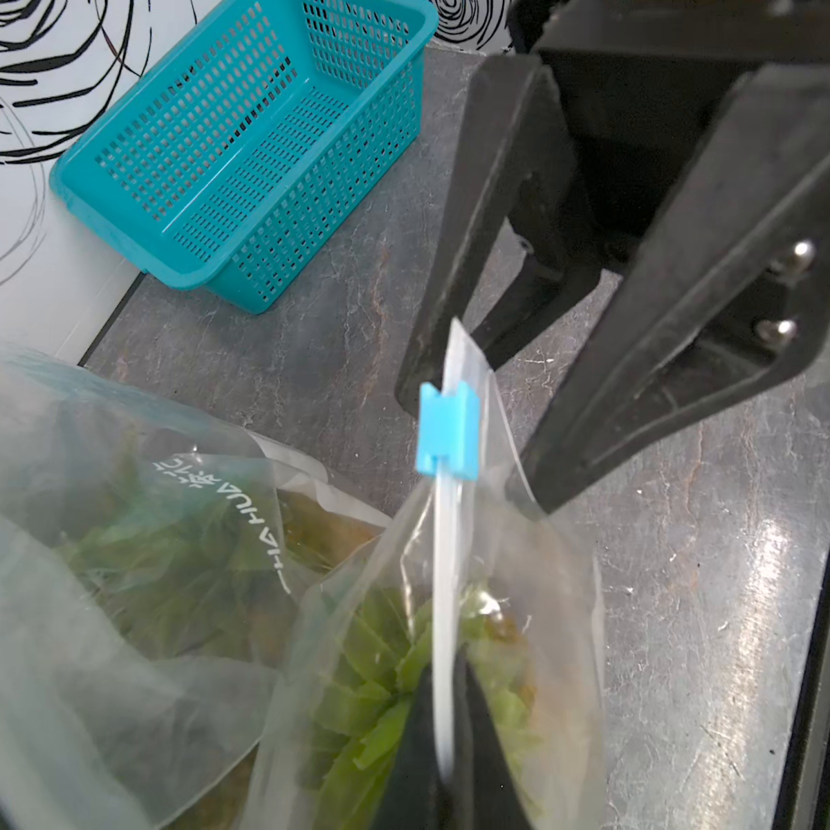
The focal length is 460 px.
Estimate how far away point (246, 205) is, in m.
0.545
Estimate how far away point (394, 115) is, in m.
0.472
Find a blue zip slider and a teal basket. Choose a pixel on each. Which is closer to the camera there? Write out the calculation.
Blue zip slider: pixel (447, 413), depth ≈ 8.8 cm
Teal basket: pixel (222, 171), depth ≈ 57.0 cm
Comparison: 8.8 < 57.0
Answer: blue zip slider
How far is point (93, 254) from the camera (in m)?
0.523
